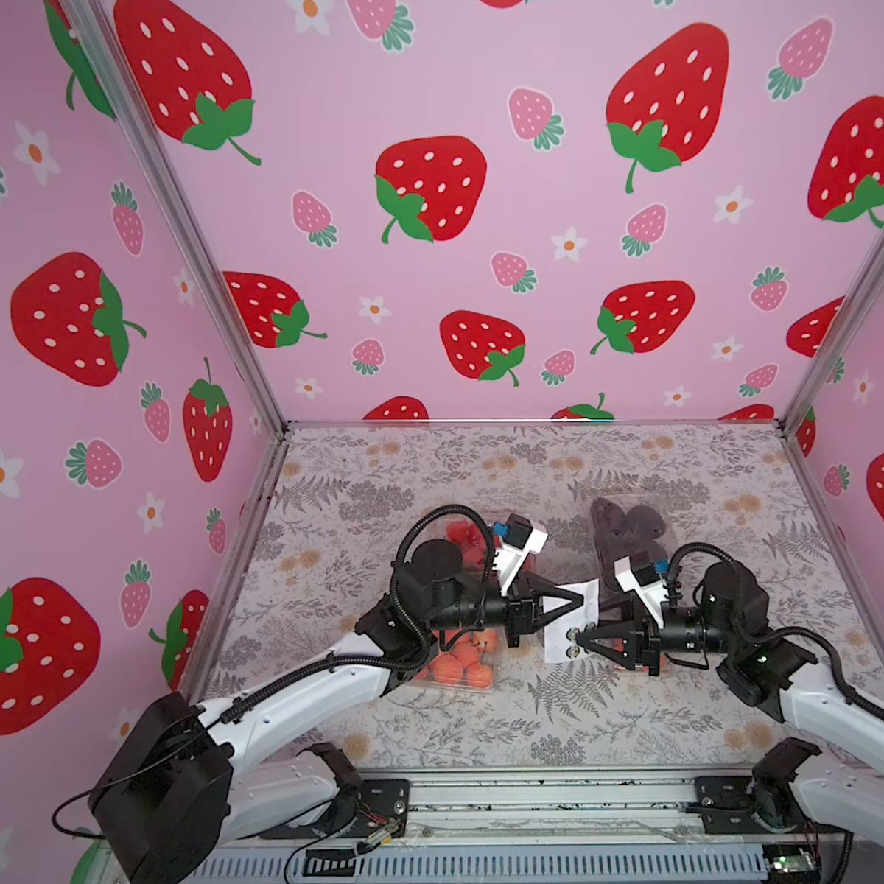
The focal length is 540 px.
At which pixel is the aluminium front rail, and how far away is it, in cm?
(656, 809), 76.5 cm
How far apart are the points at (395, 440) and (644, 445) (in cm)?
55.9
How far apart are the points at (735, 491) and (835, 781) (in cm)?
61.4
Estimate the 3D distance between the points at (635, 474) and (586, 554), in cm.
23.4
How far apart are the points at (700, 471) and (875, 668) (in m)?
0.465
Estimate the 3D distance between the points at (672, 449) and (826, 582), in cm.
39.5
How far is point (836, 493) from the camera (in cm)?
111.5
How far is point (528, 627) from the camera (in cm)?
66.0
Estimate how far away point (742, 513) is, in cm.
108.7
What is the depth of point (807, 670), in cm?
58.9
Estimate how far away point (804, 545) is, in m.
1.036
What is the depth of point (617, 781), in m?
0.788
